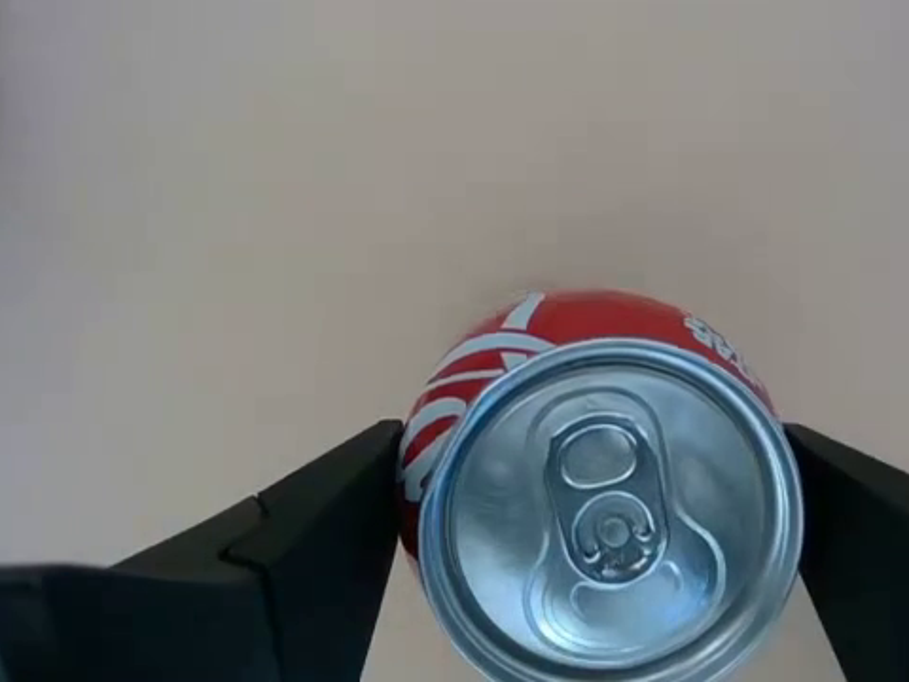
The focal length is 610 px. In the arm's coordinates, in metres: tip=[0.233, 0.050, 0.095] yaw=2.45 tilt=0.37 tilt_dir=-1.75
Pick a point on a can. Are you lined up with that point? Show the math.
Can: at (599, 484)
Going straight down, the gripper lands at: (591, 452)
Offset right in the image ≈ 0.004 m
Offset up in the image ≈ 0.000 m
Image right, in the arm's axes = (cos(yaw), sin(yaw)) = (cos(2.45), sin(2.45)) = (-0.770, 0.638)
Image up, in the arm's axes = (-sin(yaw), cos(yaw)) = (-0.638, -0.770)
Move = offset right × image right + offset up × image up = 0.004 × (-0.770, 0.638) + 0.000 × (-0.638, -0.770) = (-0.003, 0.003) m
New position = tip + move = (0.233, 0.050) + (-0.003, 0.003) = (0.230, 0.053) m
Distance to move = √((-0.003)² + 0.003²) = 0.004 m
Lined up (within 0.02 m)? 0.004 < 0.02, so yes
